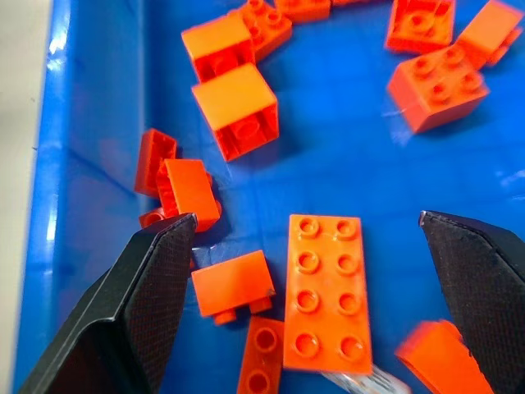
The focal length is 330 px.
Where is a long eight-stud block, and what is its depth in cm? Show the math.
Pixel: (326, 290)
Edge pixels: (327, 373), (334, 217)
Span in pixels = √((334 - 327)² + (373 - 217)²) = 156 px
Actual span ≈ 5.6 cm
Distance from the camera = focal length · actual span / span in pixels = 330 · 5.6 / 156 = 11.8 cm
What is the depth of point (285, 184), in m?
0.152
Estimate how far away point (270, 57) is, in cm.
17.9
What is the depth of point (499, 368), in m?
0.068
